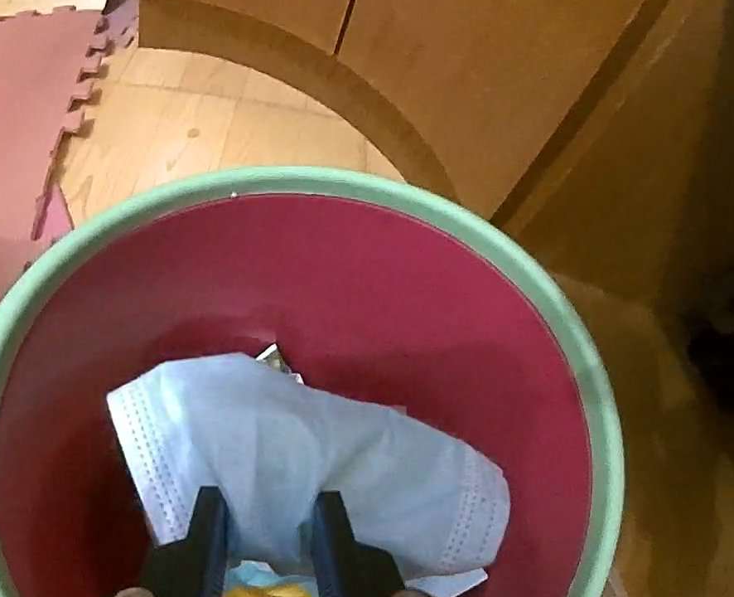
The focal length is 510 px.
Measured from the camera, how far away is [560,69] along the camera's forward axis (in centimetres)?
31.9

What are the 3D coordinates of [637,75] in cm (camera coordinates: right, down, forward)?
(18.1, -14.8, 27.3)

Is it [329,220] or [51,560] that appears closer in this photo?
[51,560]

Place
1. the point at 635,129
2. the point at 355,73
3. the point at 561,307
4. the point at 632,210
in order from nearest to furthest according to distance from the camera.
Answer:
the point at 561,307, the point at 635,129, the point at 632,210, the point at 355,73

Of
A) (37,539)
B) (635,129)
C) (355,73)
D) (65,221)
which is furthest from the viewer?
(355,73)

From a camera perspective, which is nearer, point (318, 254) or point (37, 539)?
point (37, 539)

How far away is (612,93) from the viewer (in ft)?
0.967

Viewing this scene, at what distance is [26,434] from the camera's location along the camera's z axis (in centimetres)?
14.2

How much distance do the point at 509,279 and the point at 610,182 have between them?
191 millimetres

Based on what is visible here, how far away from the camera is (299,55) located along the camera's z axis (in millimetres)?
600

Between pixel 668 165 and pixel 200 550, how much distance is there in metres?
0.383

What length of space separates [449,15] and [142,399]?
42.1 centimetres

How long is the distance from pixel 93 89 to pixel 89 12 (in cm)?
20.5

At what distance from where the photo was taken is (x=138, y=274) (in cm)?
20.0

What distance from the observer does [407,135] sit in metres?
0.542

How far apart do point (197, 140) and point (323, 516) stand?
0.544 metres

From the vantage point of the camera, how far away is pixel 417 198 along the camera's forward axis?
0.748ft

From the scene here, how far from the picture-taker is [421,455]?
5.76 inches

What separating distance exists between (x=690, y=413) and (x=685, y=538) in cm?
12.5

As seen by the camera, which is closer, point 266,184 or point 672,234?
point 266,184

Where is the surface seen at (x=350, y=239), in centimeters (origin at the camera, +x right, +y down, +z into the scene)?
(-0.8, -2.8, 24.3)

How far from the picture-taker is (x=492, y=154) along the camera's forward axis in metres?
0.407

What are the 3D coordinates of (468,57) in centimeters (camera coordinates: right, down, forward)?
(9.6, -21.1, 40.6)
